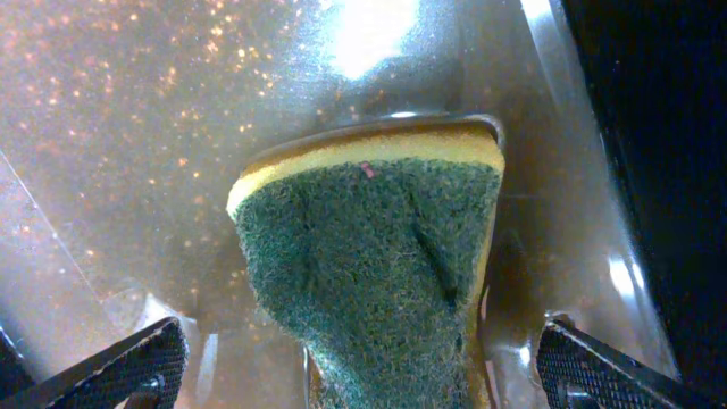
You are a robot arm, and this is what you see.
Describe the move, relative to the hand, that would put the fingertips at the green-faced yellow sponge. In meters, please.
Right by 0.001 m, up by 0.029 m, back by 0.009 m
